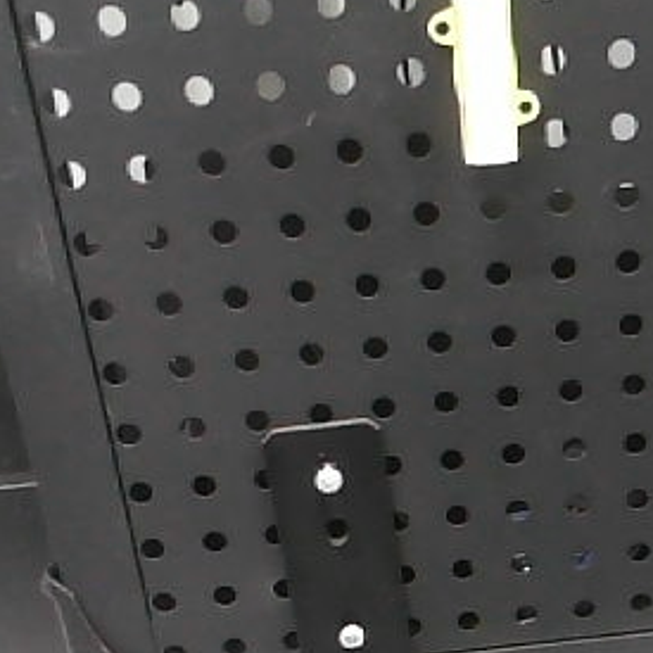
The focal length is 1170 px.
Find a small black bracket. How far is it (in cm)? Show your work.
Pixel: (338, 518)
Edge pixels: (288, 576), (400, 556)
Span in pixels = sqrt((400 - 288)^2 + (576 - 556)^2) = 114 px
True span ≈ 3.0 cm
Distance = focal length * true span / span in pixels = 1170 * 3.0 / 114 = 30.8 cm
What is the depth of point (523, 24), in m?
0.265
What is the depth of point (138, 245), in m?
0.277
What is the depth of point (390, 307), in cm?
28.6
